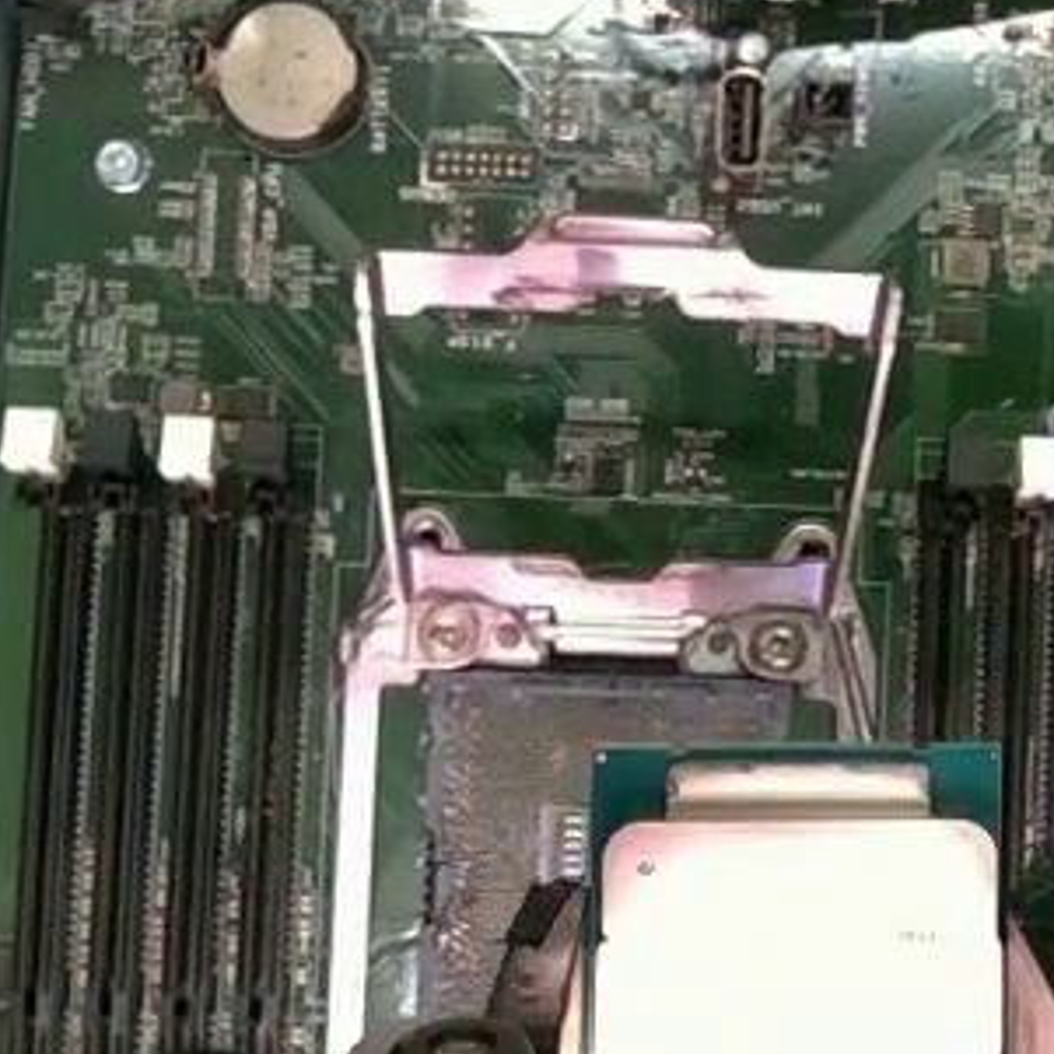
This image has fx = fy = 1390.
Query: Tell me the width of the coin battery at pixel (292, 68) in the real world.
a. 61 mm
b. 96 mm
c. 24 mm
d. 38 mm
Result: c. 24 mm
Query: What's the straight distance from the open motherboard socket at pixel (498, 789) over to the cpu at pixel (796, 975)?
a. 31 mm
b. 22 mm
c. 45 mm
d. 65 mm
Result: d. 65 mm
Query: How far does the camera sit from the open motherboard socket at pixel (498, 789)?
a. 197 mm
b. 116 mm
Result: a. 197 mm
